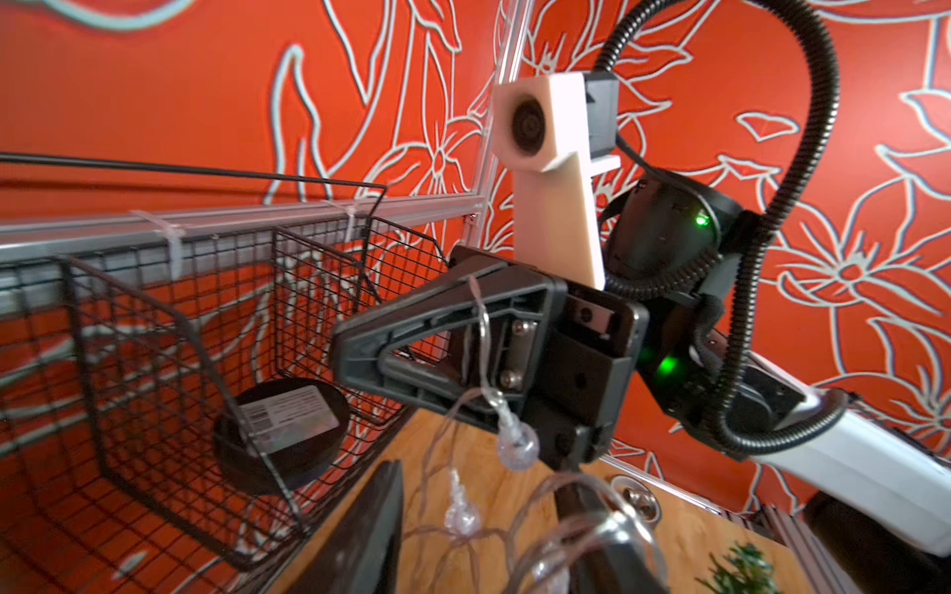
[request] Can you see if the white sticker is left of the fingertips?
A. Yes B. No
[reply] A.
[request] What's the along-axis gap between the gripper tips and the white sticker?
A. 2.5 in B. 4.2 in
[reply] B.
